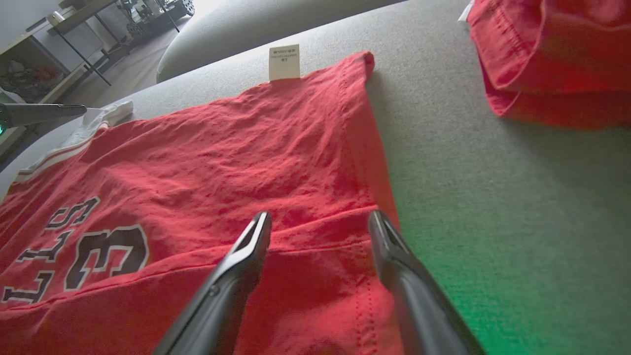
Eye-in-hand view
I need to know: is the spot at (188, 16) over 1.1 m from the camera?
Yes.
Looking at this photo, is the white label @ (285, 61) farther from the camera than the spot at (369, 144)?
Yes.
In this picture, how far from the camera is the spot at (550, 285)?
About 0.086 m.
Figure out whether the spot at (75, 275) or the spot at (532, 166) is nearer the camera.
The spot at (532, 166).
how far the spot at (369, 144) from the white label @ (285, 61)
About 0.123 m.
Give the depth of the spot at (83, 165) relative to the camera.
About 0.232 m.
